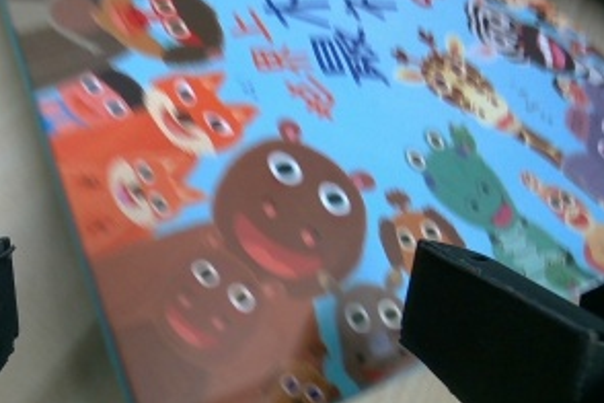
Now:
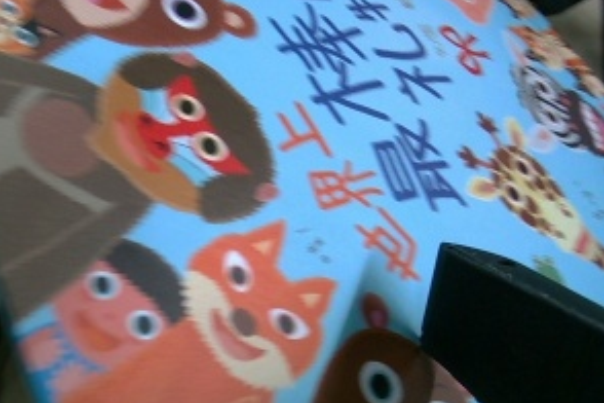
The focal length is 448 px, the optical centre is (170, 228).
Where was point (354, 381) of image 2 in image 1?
[264, 159]
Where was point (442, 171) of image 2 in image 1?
[372, 63]
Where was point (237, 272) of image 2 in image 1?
[185, 93]
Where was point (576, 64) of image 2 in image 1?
[542, 8]
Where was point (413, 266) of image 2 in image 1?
[330, 113]
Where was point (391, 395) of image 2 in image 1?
[291, 173]
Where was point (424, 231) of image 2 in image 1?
[345, 95]
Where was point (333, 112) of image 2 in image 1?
[281, 19]
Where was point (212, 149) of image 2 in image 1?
[178, 29]
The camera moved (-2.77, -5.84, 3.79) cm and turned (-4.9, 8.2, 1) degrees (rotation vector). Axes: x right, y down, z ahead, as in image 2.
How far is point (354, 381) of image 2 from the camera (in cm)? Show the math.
Match in image 1: (264, 159)
Lens distortion: small
With the camera's turn undone = (264, 159) rotated by (4.9, -8.2, -1) degrees = (198, 120)
Parallax in y = 120 − 381 = -261 px
Pixels from centre = 120 − 228 = -108 px
Depth = (focal length × move down − pixels from centre × move ahead) / parallax = (448 × (-5.84) − (-108) × 3.79) / (-261) = (-2616.32 − (-409.32)) / (-261) = -2207 / (-261) = 8.5 cm
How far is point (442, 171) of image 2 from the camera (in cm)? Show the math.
Match in image 1: (372, 63)
Lens distortion: small
With the camera's turn undone = (372, 63) rotated by (4.9, -8.2, -1) degrees = (302, 25)
Parallax in y = 25 − 171 = -146 px
Pixels from centre = 25 − 228 = -203 px
Depth = (focal length × move down − pixels from centre × move ahead) / parallax = (448 × (-5.84) − (-203) × 3.79) / (-146) = (-2616.32 − (-769.37)) / (-146) = -1846.95 / (-146) = 12.7 cm
